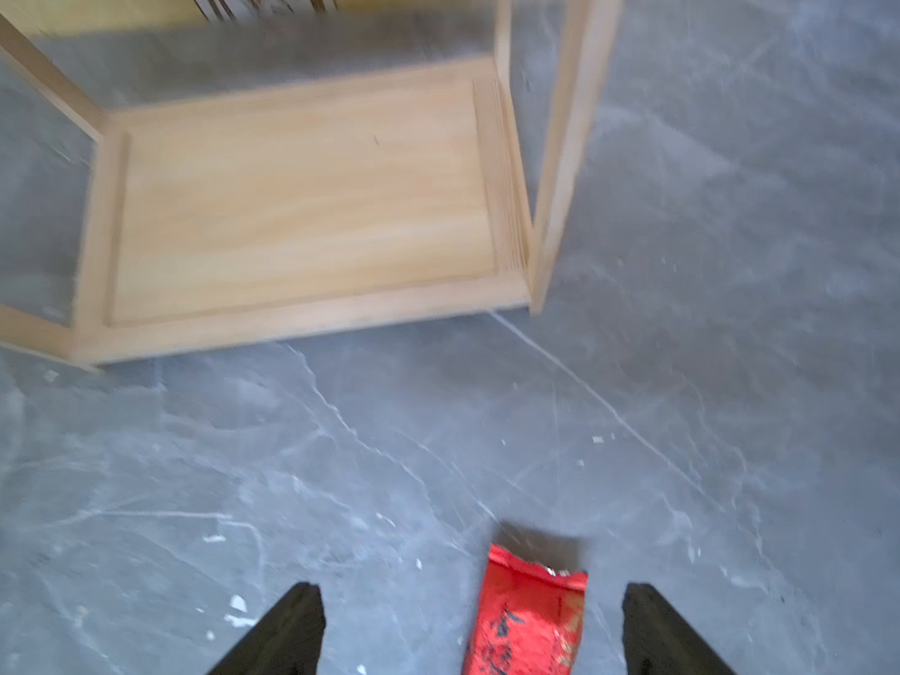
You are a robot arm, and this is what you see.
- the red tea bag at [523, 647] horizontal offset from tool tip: right: 2.9 cm
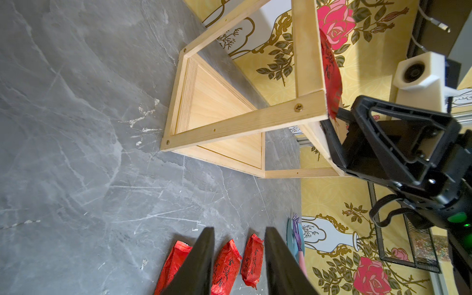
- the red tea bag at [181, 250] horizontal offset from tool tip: left: 8.5 cm
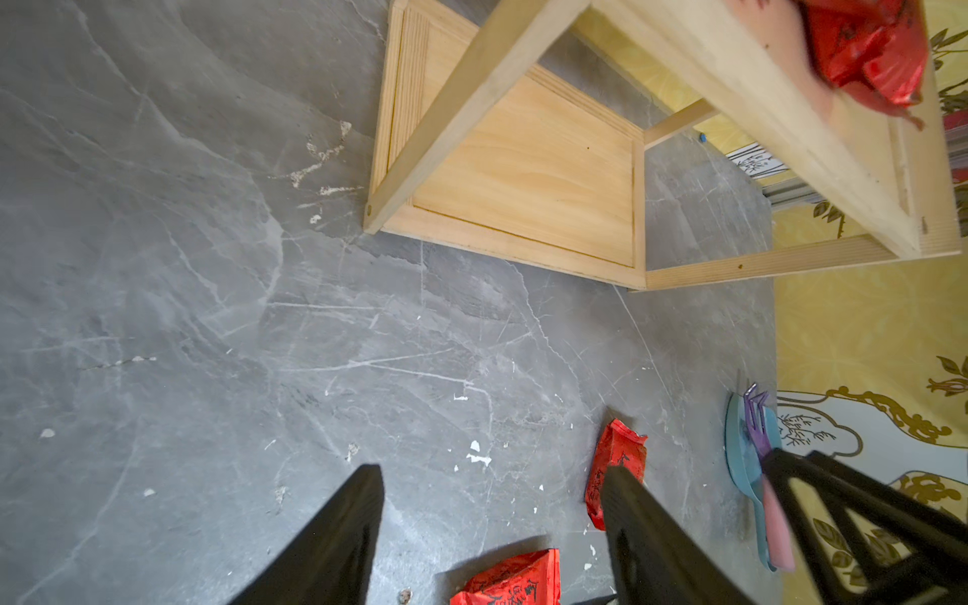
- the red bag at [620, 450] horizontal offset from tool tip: right: 13.2 cm
